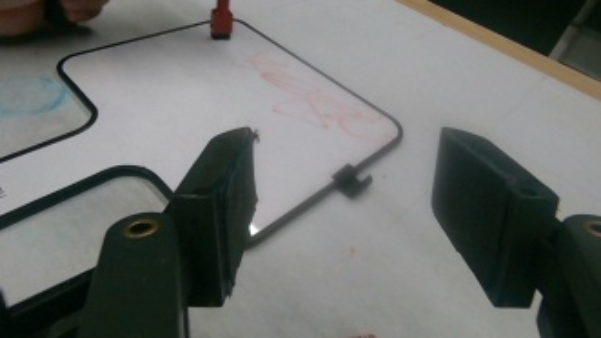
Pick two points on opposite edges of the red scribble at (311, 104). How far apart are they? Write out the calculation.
Real span ≈ 10.3 cm
Opposite edges: (263, 79), (384, 142)
Apparent span = √((384 − 263)² + (142 − 79)²) = 136 px
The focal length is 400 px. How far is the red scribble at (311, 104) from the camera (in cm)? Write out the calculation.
Depth = focal length × real span ÷ apparent span = 400 × 10.3 ÷ 136 = 30.3 cm
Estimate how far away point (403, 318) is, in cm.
18.0
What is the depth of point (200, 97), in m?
0.270
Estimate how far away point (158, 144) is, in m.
0.231
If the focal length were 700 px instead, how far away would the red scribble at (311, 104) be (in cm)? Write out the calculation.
Depth = focal length × real span ÷ apparent span = 700 × 10.3 ÷ 136 = 53.0 cm
